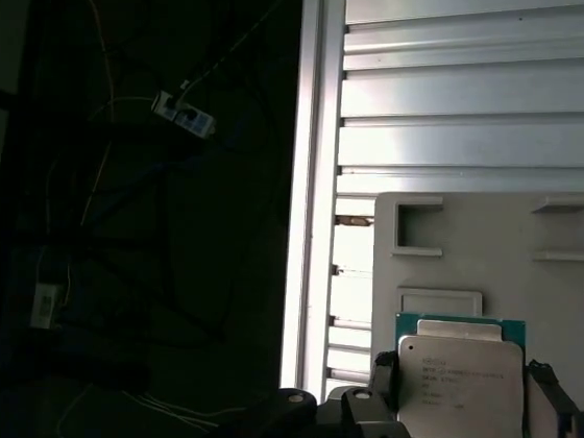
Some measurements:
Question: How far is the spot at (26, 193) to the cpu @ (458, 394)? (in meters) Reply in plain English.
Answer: 1.681m

